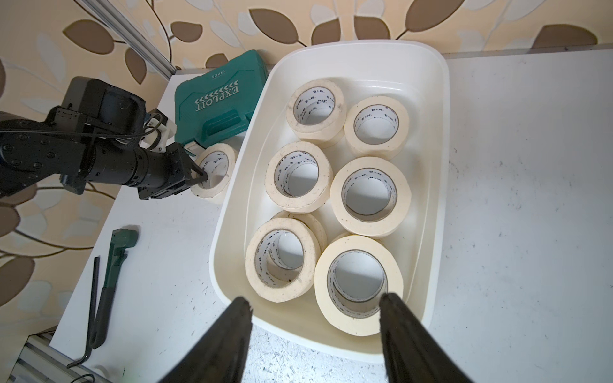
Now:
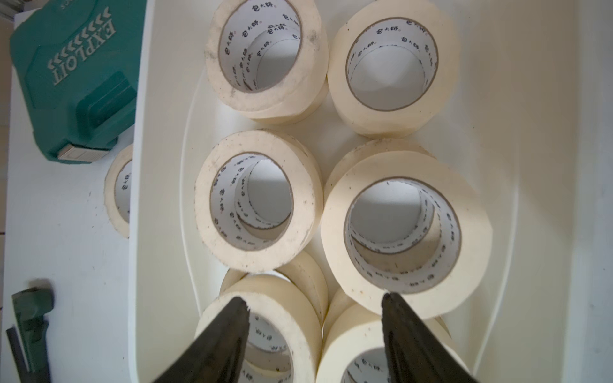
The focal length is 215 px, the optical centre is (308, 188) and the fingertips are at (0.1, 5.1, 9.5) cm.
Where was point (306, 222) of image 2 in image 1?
[323, 185]
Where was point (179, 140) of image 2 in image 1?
[260, 144]
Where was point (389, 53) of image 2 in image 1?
[378, 121]
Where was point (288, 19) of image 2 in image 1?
[328, 98]
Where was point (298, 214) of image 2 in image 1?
[320, 181]
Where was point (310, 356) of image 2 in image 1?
[314, 254]
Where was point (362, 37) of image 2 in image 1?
[364, 111]
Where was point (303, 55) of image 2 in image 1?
[333, 113]
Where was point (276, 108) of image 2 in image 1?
[316, 134]
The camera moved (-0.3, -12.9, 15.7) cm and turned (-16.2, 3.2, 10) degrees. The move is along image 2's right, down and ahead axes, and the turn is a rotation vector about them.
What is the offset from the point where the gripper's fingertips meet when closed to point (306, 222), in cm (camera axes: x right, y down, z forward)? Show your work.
Match in image 1: (323, 185)
Lens distortion: small
With the camera's turn undone = (323, 185) rotated by (16.2, -3.2, -10) degrees = (305, 121)
Parallax in y = 121 - 222 = -101 px
Pixels from centre = 121 - 188 = -67 px
Depth = (focal length * move down - pixels from centre * move ahead) / parallax = (215 * (-12.9) - (-67) * 15.7) / (-101) = (-2773.5 - (-1051.9)) / (-101) = -1721.6 / (-101) = 17.0 cm
Right of the camera ~ -0.2 cm
Down from the camera ~ 2.5 cm
Offset = (right, down, depth) - fingertips = (-0.2, 2.5, 17.0) - (0.1, 5.1, 9.5) = (-0.3, -2.6, 7.5) cm
Is that point where the fingertips would close? no
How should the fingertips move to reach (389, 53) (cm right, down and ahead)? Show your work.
Match in image 1: (378, 121)
Lens distortion: small
With the camera's turn undone = (378, 121) rotated by (16.2, -3.2, -10) degrees = (354, 35)
Parallax in x = 354 - 389 = -35 px
Pixels from centre = 354 - 308 = 46 px
Depth = (focal length * move right - pixels from centre * move ahead) / parallax = (215 * (-0.3) - 46 * 15.7) / (-35) = (-64.5 - 722.2) / (-35) = -786.7 / (-35) = 22.5 cm
Right of the camera ~ 8.4 cm
Down from the camera ~ -13.2 cm
Offset = (right, down, depth) - fingertips = (8.4, -13.2, 22.5) - (0.1, 5.1, 9.5) = (8.3, -18.3, 13.0) cm
Is that point where the fingertips would close? no
